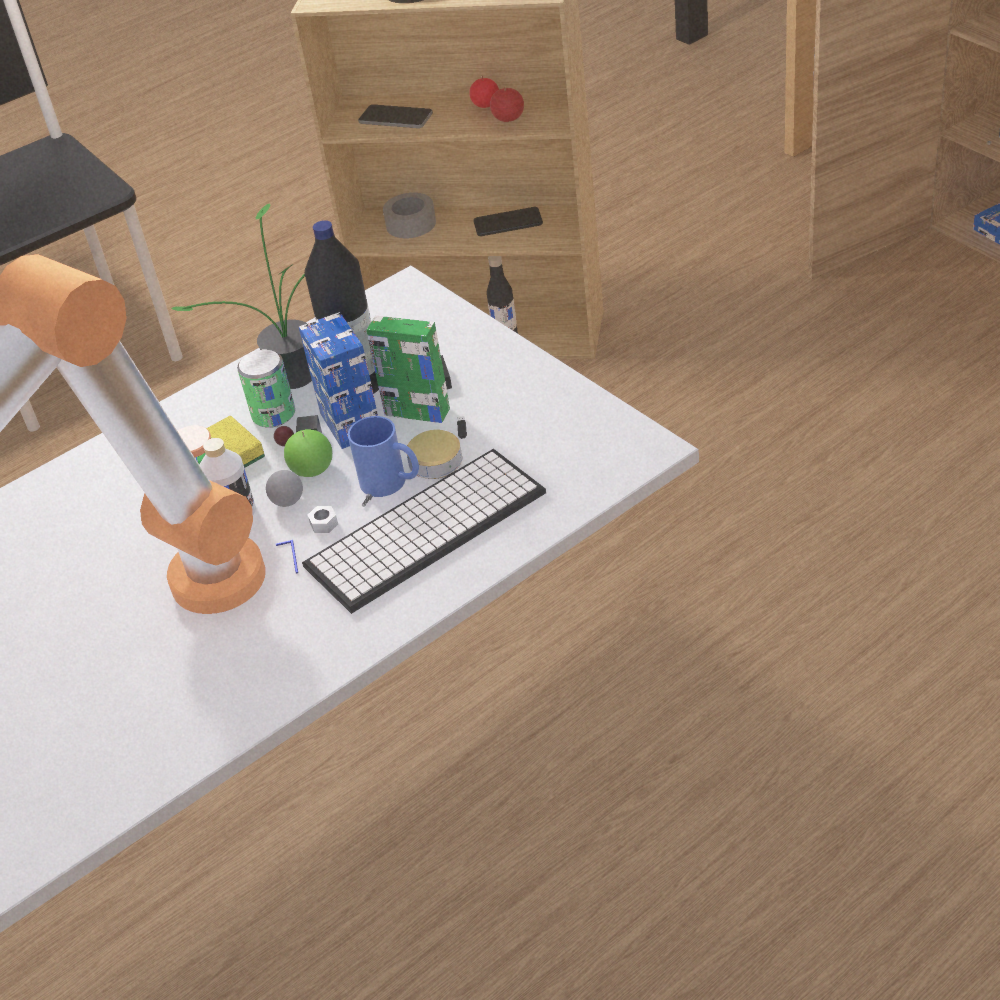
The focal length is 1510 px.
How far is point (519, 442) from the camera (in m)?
2.388
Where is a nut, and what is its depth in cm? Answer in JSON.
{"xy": [320, 523], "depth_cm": 227.1}
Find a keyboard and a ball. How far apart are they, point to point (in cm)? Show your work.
Keyboard: at (422, 530), depth ≈ 224.0 cm
Ball: at (282, 435), depth ≈ 242.3 cm
Gap across the image ≈ 27.6 cm
Depth gap = 242.3 - 224.0 = 18.3 cm
Distance = √(gap across the image² + depth gap²) = √(27.6² + 18.3²) = 33.1 cm
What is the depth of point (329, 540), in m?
2.272
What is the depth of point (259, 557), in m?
2.213
